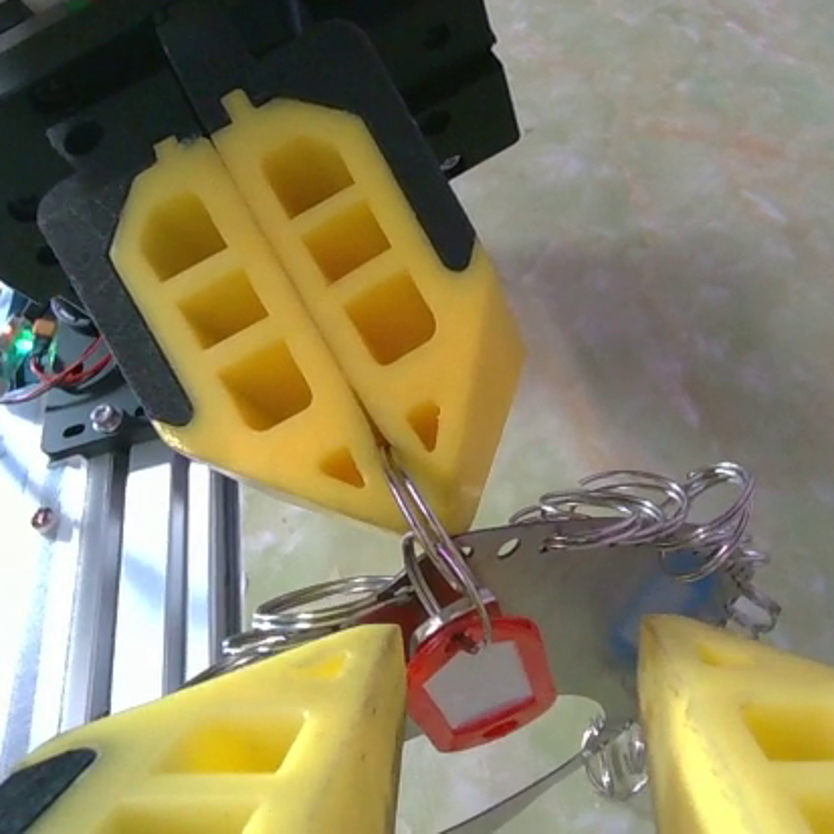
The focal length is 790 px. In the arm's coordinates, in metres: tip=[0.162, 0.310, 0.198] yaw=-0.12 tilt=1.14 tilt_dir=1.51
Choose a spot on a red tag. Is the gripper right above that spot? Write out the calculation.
Red tag: pixel (471, 691)
Where the gripper would land: (550, 722)
Error right in the picture ≈ -0.010 m
Error up in the picture ≈ 0.003 m
Picture right, in the arm's axes = (cos(yaw), sin(yaw)) = (cos(-0.12), sin(-0.12)) = (0.993, -0.120)
Picture up, in the arm's axes = (-sin(yaw), cos(yaw)) = (0.120, 0.993)
Move = error right * picture right + error up * picture up = -0.010 * (0.993, -0.120) + 0.003 * (0.120, 0.993) = (-0.010, 0.004) m
New position = tip + move = (0.162, 0.310) + (-0.010, 0.004) = (0.152, 0.314) m
Distance to move = sqrt((-0.010)^2 + 0.004^2) = 0.011 m
Lined up (within 0.02 m)? 0.011 < 0.02, so yes
